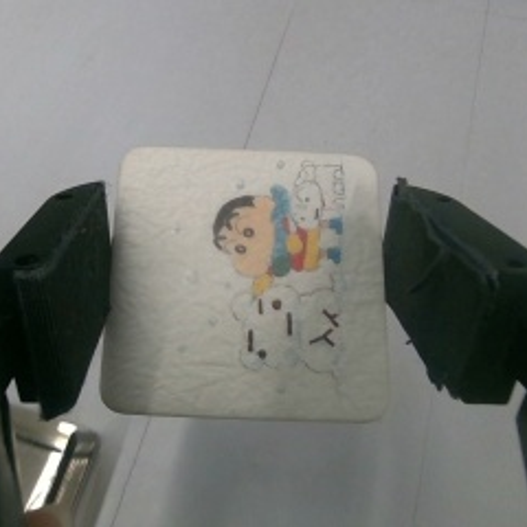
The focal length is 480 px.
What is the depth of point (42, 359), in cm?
7.1
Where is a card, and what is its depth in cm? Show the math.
Pixel: (244, 328)
Endpoints: (113, 280), (383, 288)
Size in the image = sqrt((383 - 113)^2 + (288 - 280)^2) = 270 px
True size ≈ 5.1 cm
Distance from the camera = focal length * true size / size in the image = 480 * 5.1 / 270 = 9.1 cm
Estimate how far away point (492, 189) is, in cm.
19.6
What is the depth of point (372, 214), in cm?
9.5
